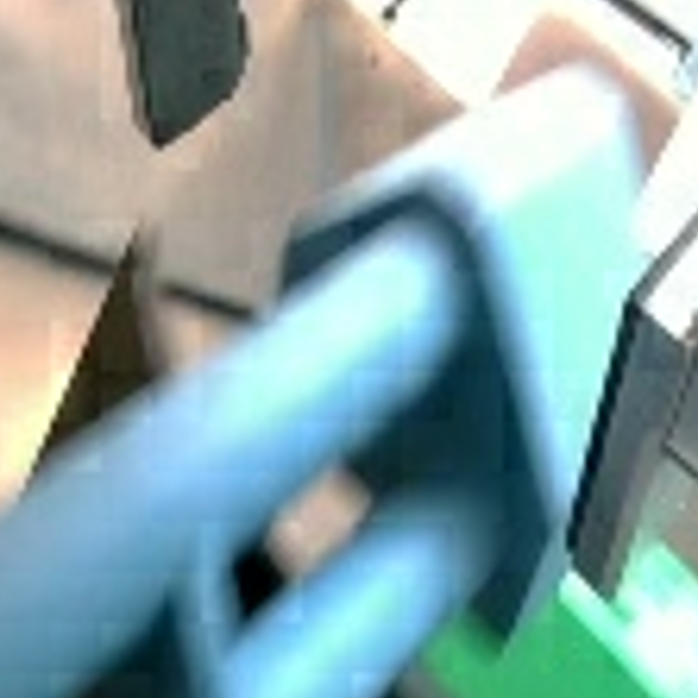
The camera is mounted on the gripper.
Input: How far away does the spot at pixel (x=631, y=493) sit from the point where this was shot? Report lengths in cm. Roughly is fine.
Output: 12cm
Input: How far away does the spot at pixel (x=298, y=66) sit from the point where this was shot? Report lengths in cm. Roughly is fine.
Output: 65cm
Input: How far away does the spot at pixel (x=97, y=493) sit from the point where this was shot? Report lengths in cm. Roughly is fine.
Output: 11cm
